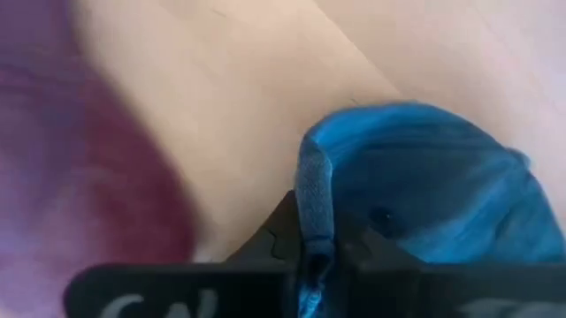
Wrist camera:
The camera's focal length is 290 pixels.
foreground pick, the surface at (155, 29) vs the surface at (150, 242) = surface at (155, 29)
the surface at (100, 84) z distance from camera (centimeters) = 14.7
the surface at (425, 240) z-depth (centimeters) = 13.9
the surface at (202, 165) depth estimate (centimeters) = 15.8
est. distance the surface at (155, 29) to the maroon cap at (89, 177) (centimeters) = 8.7
